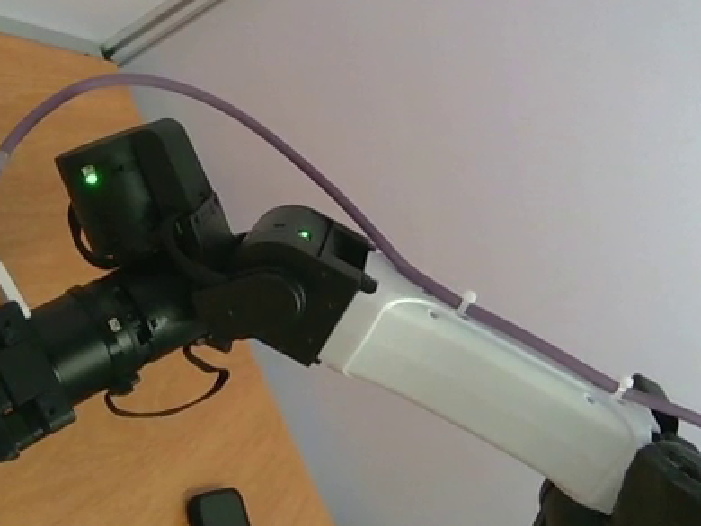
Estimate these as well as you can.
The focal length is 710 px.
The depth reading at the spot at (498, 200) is 0.77m.
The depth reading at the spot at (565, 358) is 0.40m.
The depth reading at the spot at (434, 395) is 0.37m.
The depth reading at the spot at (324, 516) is 0.80m.
